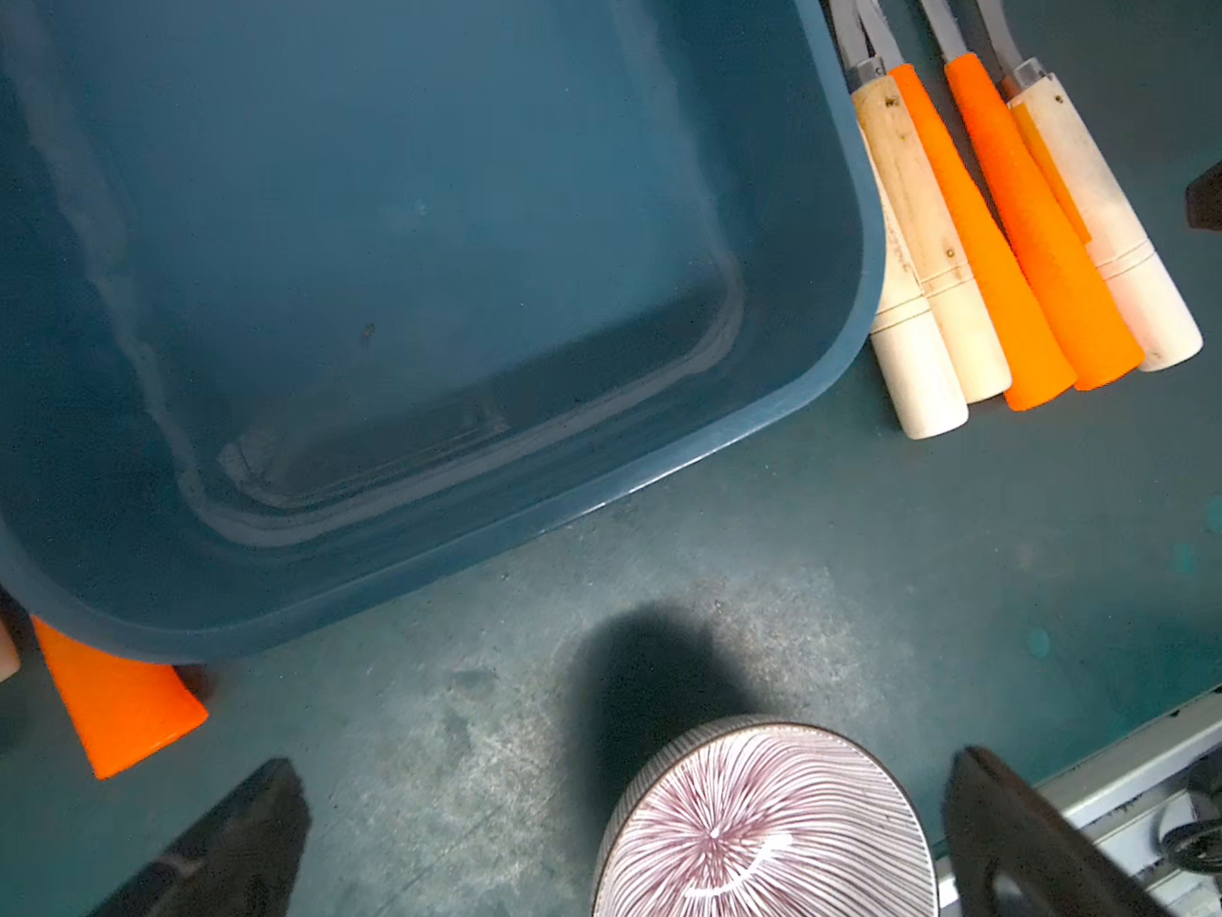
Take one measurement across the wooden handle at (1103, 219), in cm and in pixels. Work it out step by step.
True size ~ 12.2 cm
Edge pixels: (1033, 83), (1177, 362)
Apparent size = sqrt((1177 - 1033)**2 + (362 - 83)**2) = 314 px
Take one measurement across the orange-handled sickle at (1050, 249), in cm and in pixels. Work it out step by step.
True size ~ 14.4 cm
Edge pixels: (954, 58), (1115, 379)
Apparent size = sqrt((1115 - 954)**2 + (379 - 58)**2) = 359 px
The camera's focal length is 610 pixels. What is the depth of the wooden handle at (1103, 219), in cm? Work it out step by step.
Depth = focal length * true size / apparent size = 610 * 12.2 / 314 = 23.7 cm
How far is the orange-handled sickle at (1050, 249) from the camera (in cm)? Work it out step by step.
Depth = focal length * true size / apparent size = 610 * 14.4 / 359 = 24.5 cm
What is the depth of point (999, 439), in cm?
27.2
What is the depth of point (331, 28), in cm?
21.9
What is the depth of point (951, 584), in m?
0.265
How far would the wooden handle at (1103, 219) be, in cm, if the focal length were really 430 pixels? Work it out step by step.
Depth = focal length * true size / apparent size = 430 * 12.2 / 314 = 16.7 cm
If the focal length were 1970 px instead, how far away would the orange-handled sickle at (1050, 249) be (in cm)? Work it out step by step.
Depth = focal length * true size / apparent size = 1970 * 14.4 / 359 = 79.0 cm
